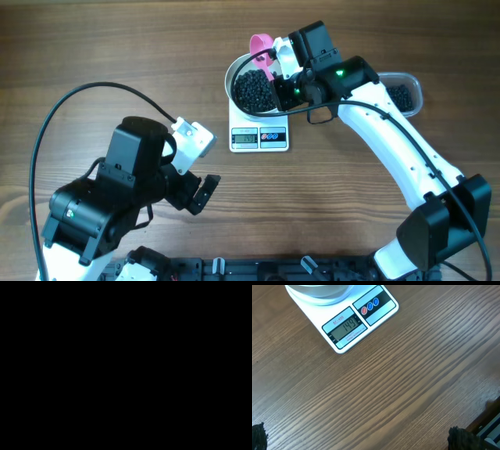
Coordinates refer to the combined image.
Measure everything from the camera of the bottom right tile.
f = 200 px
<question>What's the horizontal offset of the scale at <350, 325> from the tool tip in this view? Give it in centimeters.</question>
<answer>Left by 2.2 cm</answer>
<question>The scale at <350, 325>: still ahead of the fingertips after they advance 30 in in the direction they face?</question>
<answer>No</answer>
